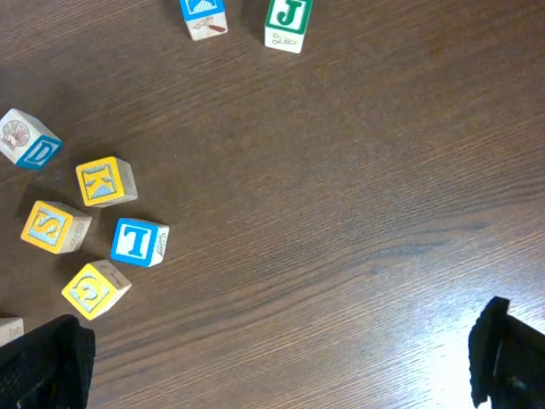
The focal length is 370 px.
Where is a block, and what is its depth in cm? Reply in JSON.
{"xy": [27, 142], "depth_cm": 26.8}
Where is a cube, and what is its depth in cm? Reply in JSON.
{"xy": [57, 225], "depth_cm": 26.5}
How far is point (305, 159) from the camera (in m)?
0.30
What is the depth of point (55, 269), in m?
0.29
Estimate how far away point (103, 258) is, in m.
0.29
